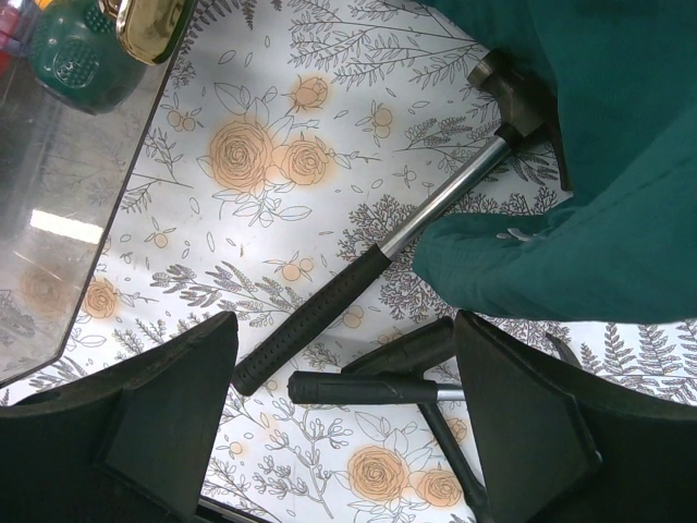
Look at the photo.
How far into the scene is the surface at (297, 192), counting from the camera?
0.257m
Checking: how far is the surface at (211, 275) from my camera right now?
0.274m
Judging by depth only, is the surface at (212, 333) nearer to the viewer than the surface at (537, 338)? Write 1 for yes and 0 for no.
1
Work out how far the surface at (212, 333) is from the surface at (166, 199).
0.180m
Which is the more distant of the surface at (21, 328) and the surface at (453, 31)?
the surface at (21, 328)
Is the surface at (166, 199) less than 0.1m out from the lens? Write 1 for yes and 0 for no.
0
